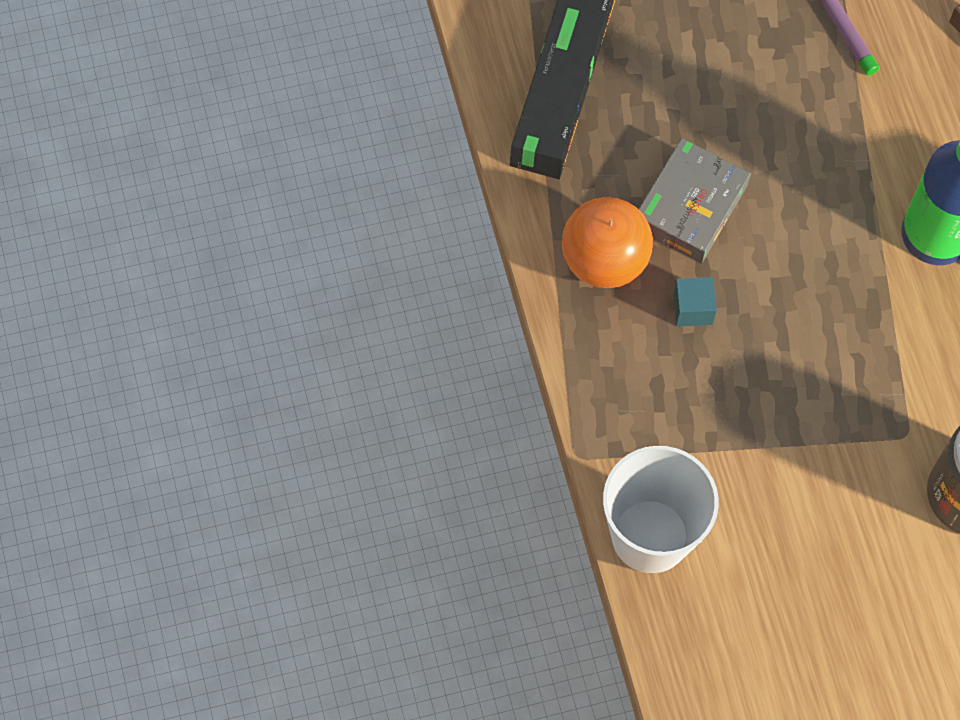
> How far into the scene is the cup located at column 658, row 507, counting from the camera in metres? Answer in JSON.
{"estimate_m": 1.99}
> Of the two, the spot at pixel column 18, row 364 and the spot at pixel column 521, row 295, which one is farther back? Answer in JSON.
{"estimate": "spot at pixel column 18, row 364"}
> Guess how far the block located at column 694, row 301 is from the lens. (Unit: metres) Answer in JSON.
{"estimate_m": 2.03}
